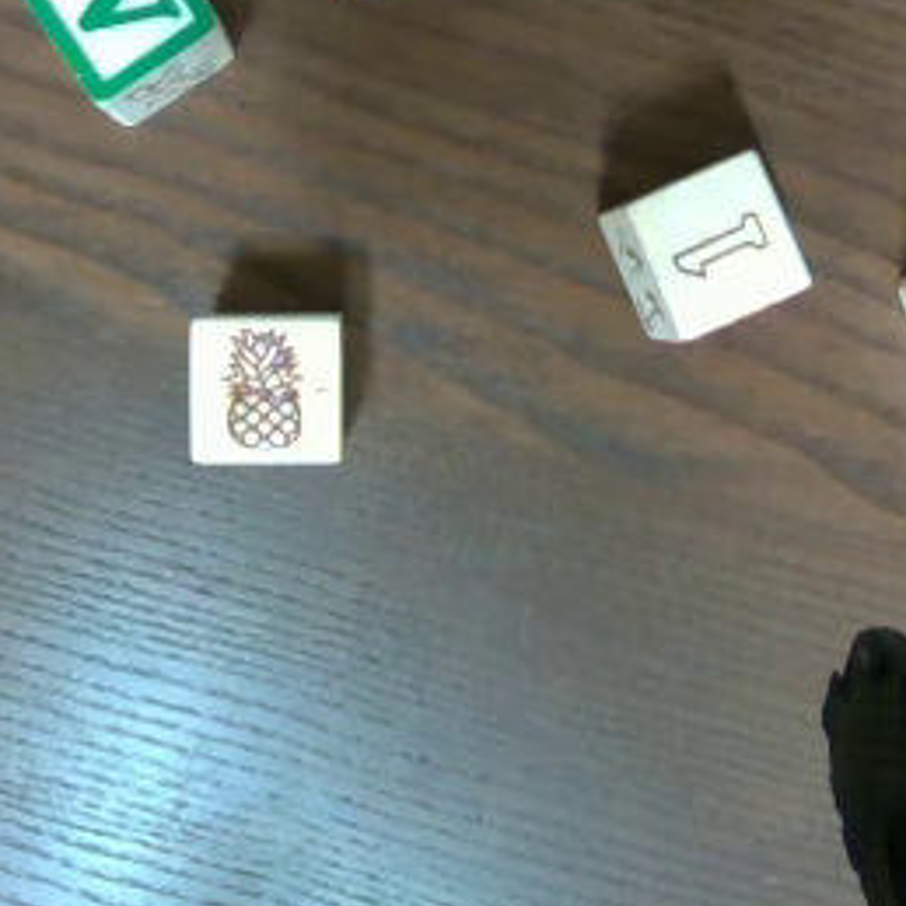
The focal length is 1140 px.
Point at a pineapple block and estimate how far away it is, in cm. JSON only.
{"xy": [260, 355], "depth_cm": 22.8}
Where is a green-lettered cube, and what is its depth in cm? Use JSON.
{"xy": [120, 5], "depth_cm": 22.8}
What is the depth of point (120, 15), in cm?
22.8
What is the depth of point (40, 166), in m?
0.259
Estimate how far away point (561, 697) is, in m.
0.259
